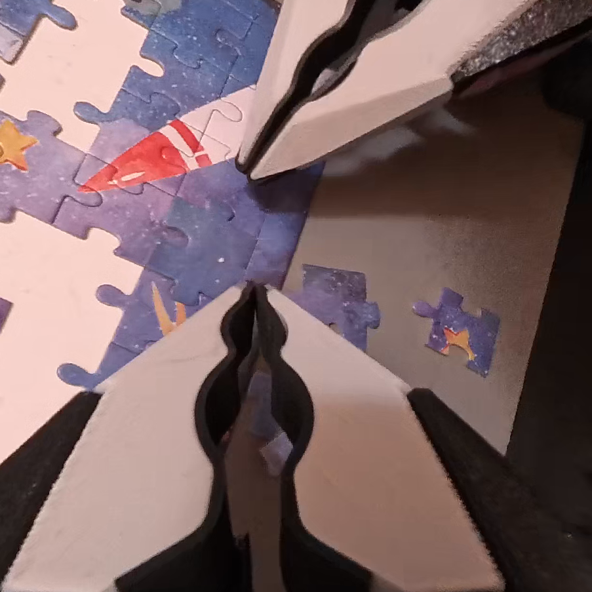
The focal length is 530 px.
Compute the depth of the star at pixel (459, 338) in camera coordinates. Give it in inches. Tell me briefly. The star at pixel (459, 338) sits 8.6 inches from the camera.
Is it more than 9.8 inches from the camera to the spot at pixel (137, 295)? No.
I'd like to know the distance between the spot at pixel (490, 383) and the star at pixel (459, 338). Give it in inches. Answer in a sentence. Measured in 3D, the distance from the spot at pixel (490, 383) to the star at pixel (459, 338) is 0.9 inches.
From where this photo was taken, how far away is the spot at pixel (294, 189) in inches? Answer in a sentence. The scene depth at the spot at pixel (294, 189) is 8.0 inches.
Report the depth value at the spot at pixel (223, 516). Give it in inches. Answer in a sentence. The distance between the lens and the spot at pixel (223, 516) is 2.8 inches.
The spot at pixel (490, 383) is how far from the camera in inches? Answer in a sentence. The distance between the lens and the spot at pixel (490, 383) is 8.6 inches.
Camera distance of the spot at pixel (446, 85) in inches? Answer in a sentence. Judging by eye, the spot at pixel (446, 85) is 6.0 inches from the camera.
